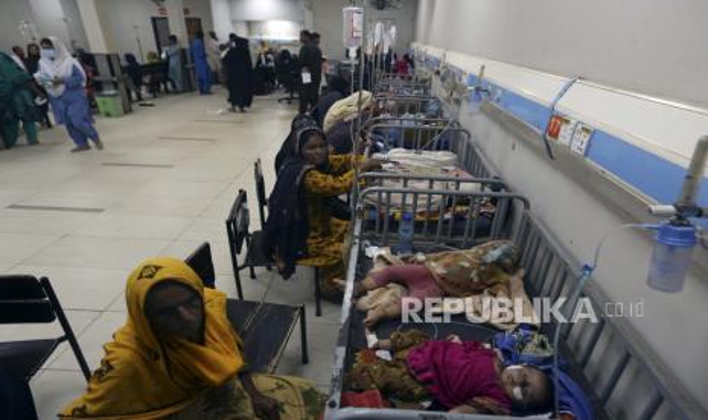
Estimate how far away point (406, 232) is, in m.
2.037
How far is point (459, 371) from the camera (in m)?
1.303
